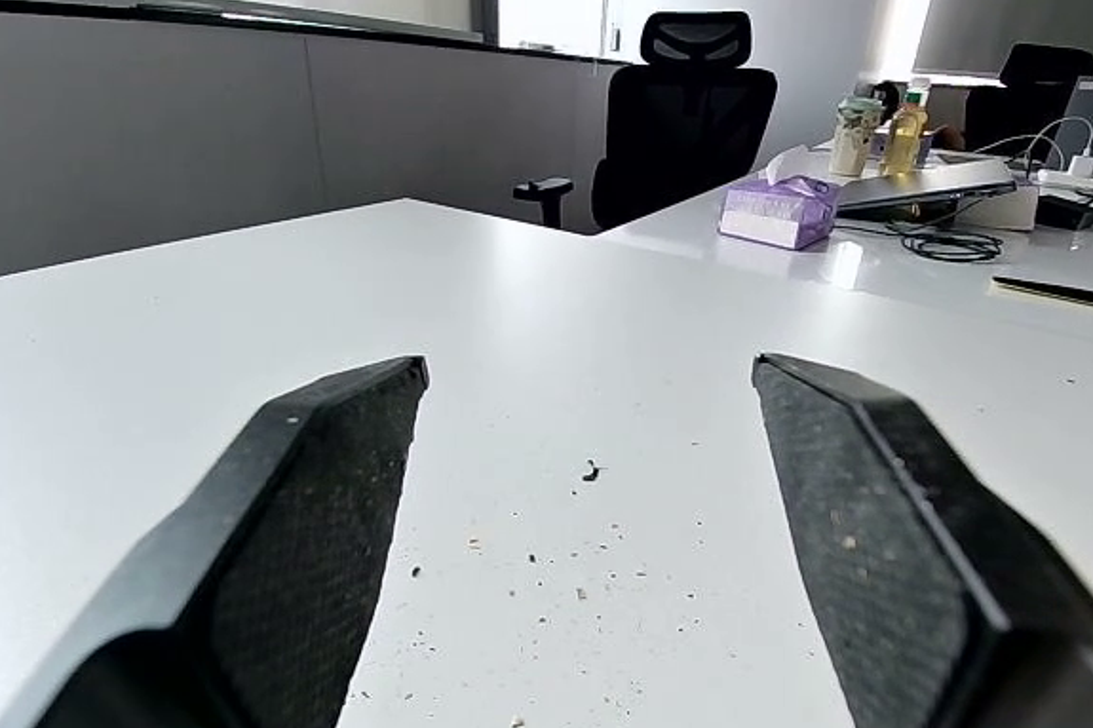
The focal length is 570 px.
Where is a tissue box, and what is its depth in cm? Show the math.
Pixel: (789, 211)
Edges: (726, 197), (834, 220)
Apparent span = √((834 - 726)² + (220 - 197)²) = 110 px
Physical span ≈ 12.8 cm
Distance from the camera = focal length · physical span / apparent span = 570 · 12.8 / 110 = 66.3 cm
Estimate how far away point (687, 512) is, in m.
0.239
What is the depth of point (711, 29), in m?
1.549
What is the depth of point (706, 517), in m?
0.236
